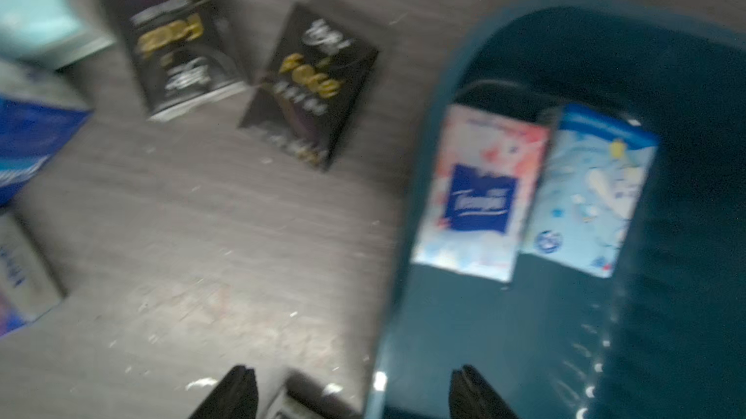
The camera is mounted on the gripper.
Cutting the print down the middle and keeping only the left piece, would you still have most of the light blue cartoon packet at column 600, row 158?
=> No.
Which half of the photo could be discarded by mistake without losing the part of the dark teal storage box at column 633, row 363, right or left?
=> Left.
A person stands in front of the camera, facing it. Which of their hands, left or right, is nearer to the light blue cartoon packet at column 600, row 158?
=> Left.
